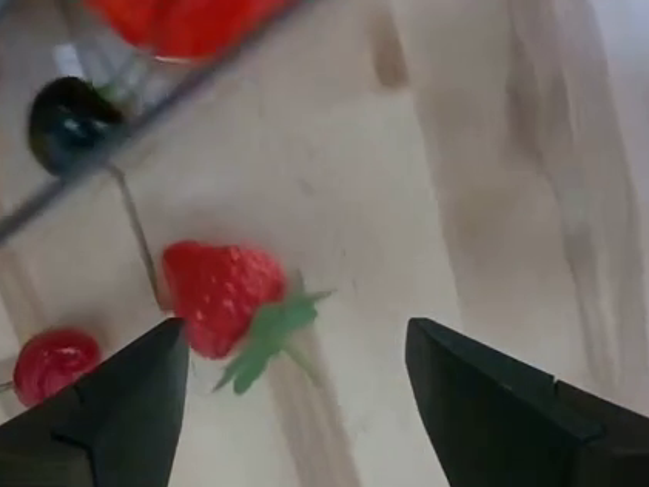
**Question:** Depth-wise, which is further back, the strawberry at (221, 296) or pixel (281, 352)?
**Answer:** pixel (281, 352)

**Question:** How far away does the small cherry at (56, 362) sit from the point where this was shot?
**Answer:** 0.126 metres

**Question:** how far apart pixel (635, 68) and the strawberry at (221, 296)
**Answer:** 0.136 metres

